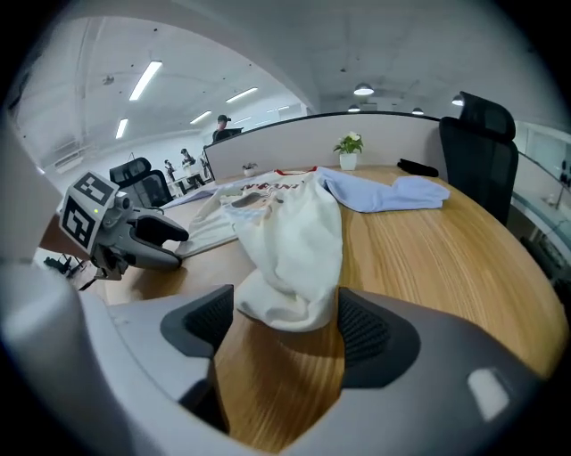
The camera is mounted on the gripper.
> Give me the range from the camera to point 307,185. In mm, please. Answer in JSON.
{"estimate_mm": 240}
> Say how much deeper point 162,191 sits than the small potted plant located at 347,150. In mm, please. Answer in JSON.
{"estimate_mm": 385}
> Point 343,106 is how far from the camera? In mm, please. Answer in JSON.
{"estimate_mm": 3202}
